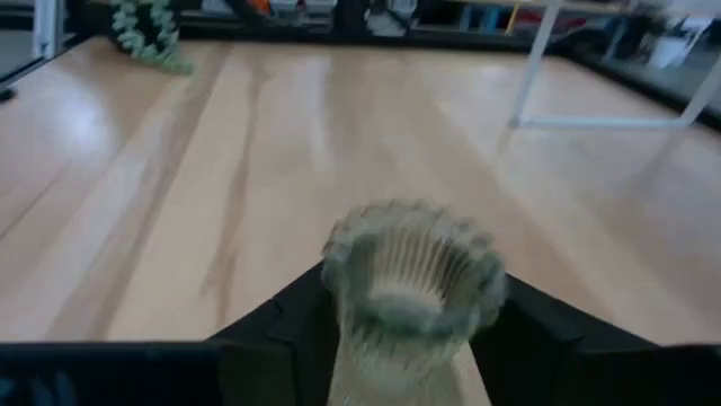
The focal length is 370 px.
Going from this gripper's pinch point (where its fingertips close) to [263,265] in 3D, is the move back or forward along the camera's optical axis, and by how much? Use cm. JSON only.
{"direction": "forward", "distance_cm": 8.8}

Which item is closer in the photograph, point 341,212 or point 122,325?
point 122,325

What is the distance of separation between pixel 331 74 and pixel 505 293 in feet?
1.416

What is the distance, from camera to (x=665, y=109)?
0.455 metres

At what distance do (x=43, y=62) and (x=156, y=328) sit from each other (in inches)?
16.92

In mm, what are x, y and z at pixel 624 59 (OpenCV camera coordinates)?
(418, -233, 576)

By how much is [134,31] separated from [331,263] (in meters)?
0.450

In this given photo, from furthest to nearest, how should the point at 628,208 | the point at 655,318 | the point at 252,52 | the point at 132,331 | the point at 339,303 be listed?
the point at 252,52 > the point at 628,208 > the point at 655,318 > the point at 132,331 > the point at 339,303

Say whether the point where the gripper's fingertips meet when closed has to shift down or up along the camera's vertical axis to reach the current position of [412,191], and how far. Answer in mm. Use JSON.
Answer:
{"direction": "up", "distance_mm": 29}

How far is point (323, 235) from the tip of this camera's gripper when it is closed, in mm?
116

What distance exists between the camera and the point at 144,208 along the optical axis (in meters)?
0.228

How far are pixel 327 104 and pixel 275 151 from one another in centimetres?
11.1

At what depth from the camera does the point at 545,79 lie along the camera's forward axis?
1.704ft

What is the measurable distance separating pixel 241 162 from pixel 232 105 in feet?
0.378

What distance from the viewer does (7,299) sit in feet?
0.553

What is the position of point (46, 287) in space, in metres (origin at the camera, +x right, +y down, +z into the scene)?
(-0.153, 0.039, 0.175)

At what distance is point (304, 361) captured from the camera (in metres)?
0.065

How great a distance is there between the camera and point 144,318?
166mm

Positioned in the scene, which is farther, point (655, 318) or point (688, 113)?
point (688, 113)

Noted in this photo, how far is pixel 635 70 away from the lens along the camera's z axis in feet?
1.738

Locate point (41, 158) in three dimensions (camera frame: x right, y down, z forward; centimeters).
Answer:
(-23.3, -3.4, 26.3)

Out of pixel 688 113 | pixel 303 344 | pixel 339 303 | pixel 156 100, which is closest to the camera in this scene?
pixel 303 344

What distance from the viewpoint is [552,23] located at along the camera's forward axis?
333 millimetres

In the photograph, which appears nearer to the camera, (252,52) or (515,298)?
(515,298)

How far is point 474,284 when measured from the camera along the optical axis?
0.293 feet

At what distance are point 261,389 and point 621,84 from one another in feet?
2.137

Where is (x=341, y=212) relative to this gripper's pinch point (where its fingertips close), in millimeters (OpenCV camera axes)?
(-24, -14, 130)
